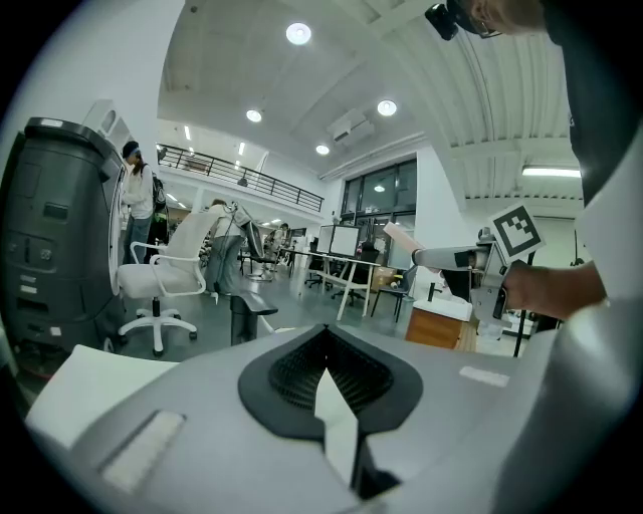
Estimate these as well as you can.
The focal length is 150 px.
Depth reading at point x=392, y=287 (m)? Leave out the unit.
1.9
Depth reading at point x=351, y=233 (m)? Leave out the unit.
2.0
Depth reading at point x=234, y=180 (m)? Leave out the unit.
5.1
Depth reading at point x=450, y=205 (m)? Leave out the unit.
3.0
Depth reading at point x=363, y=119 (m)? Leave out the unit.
3.7
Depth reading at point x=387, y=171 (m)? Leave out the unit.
4.9
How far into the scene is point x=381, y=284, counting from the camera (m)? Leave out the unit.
3.6
